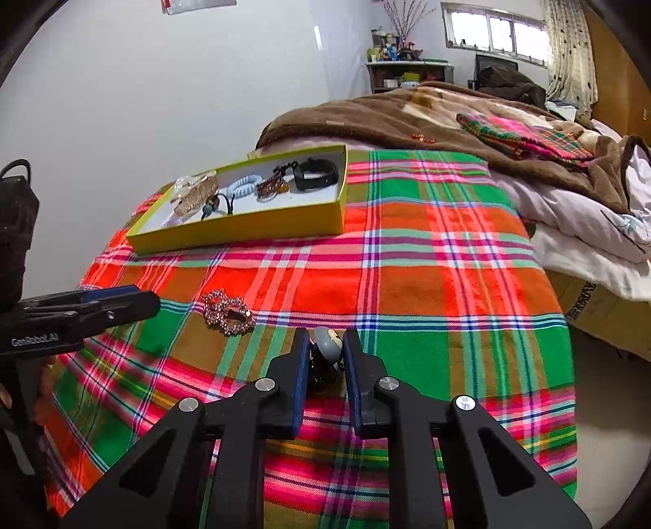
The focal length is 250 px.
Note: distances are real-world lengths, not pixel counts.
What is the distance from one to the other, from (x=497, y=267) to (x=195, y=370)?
22.6 cm

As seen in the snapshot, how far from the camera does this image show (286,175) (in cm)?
32.0

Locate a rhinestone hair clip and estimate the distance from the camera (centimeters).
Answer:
[228,311], 16.6 centimeters

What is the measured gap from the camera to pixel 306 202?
0.26 m

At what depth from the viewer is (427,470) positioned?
4.2cm

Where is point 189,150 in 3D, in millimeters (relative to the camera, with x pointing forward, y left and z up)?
(874, 574, 528)

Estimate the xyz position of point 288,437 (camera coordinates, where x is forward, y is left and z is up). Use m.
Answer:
(0.065, 0.011, -0.051)

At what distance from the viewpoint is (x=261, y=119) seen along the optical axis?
1105mm

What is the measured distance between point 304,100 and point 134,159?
106.2 centimetres

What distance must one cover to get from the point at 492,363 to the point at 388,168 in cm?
25.2

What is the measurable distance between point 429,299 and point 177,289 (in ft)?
0.69

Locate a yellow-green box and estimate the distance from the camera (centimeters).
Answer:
(243,229), 21.8 centimeters

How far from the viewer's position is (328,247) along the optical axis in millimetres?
203

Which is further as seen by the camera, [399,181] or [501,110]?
[501,110]

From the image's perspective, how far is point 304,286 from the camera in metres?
0.18

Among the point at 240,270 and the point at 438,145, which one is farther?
the point at 438,145

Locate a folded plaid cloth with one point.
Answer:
(525, 138)

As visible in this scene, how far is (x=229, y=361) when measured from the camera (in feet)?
0.48

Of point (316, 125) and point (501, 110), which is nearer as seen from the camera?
point (316, 125)

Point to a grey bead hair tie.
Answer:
(327,346)

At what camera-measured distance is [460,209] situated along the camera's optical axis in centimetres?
20.9
